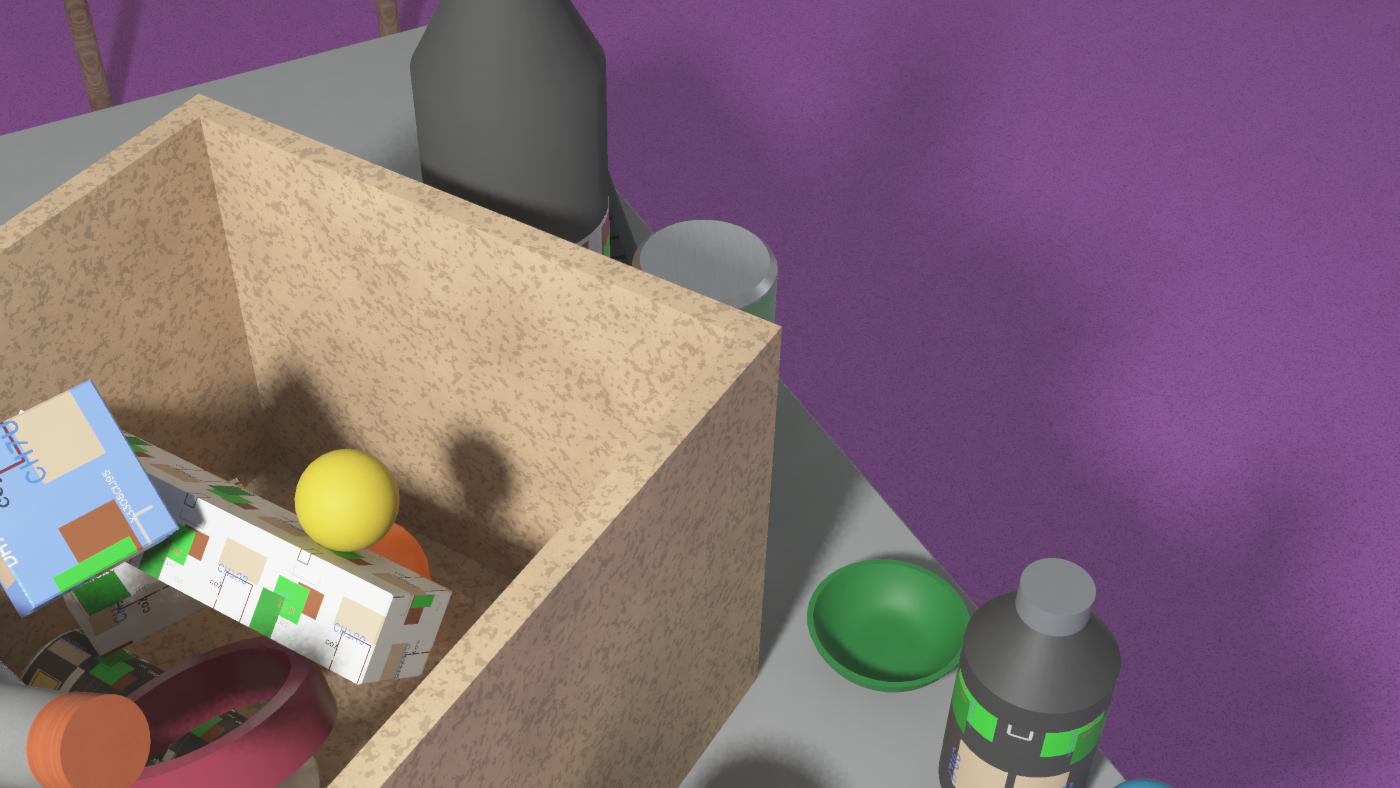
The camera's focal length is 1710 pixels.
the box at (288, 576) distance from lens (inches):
25.5
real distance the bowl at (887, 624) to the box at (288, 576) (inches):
12.3
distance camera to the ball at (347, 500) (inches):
25.4
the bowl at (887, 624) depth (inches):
32.8
